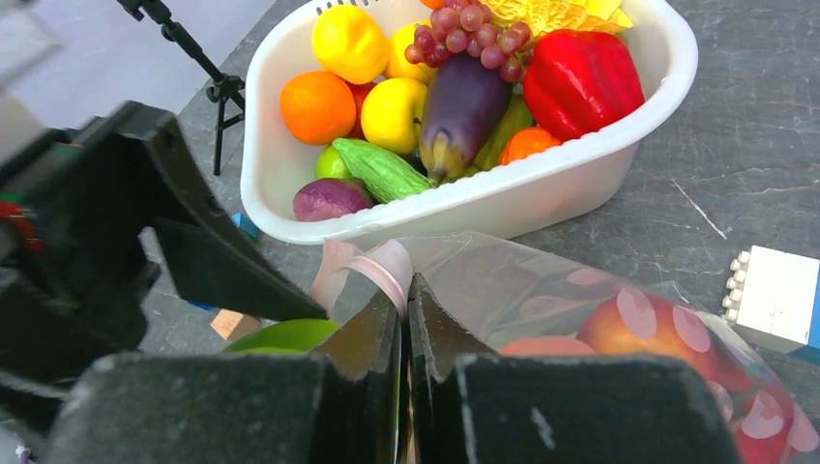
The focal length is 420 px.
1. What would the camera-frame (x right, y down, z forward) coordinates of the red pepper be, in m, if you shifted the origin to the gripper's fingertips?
0.120, -0.120, 0.132
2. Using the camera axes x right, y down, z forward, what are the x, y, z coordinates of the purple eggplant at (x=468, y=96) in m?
0.050, -0.113, 0.345
